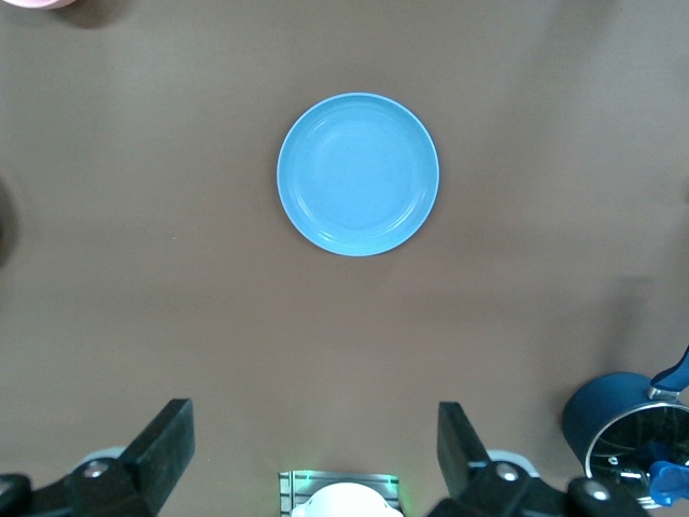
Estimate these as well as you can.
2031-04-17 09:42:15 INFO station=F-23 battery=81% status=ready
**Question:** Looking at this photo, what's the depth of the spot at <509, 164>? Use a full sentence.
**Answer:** From where the picture was taken, the spot at <509, 164> is about 52.4 cm away.

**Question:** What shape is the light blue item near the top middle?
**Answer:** Round, like a flat disc

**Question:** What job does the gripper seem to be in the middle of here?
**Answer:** It seems to be handling kitchenware, perhaps getting ready to pick something up, though nothing is in its grip yet.

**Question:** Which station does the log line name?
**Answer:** The log line names station F-23.

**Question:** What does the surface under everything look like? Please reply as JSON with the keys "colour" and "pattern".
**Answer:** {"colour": "greyish brown", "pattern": "plain"}

